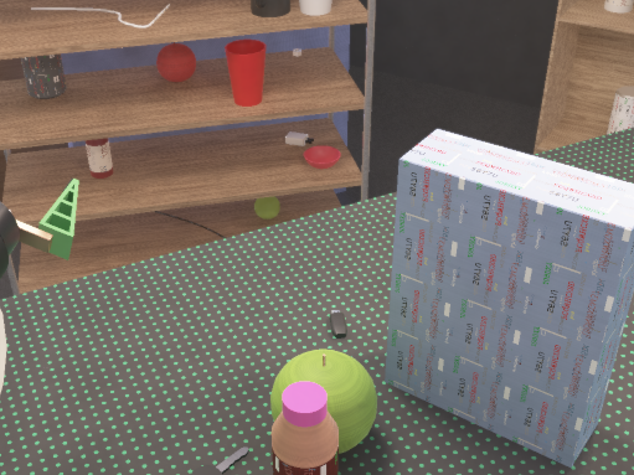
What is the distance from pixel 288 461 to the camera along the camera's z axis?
0.58m

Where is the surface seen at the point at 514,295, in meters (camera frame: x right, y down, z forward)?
(0.138, 0.041, 0.620)

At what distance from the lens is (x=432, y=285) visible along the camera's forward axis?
66.0 centimetres

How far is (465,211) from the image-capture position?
24.02 inches

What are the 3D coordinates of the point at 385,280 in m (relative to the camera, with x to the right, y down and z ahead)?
(0.067, 0.043, 0.863)

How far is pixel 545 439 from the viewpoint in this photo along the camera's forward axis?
667 millimetres

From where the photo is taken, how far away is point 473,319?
0.65m

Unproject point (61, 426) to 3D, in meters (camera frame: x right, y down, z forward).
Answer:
(-0.209, 0.155, 0.697)

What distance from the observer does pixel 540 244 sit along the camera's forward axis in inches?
23.16

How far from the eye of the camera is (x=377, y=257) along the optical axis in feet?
2.94

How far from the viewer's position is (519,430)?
67.9 cm

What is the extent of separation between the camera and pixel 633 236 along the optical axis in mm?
556
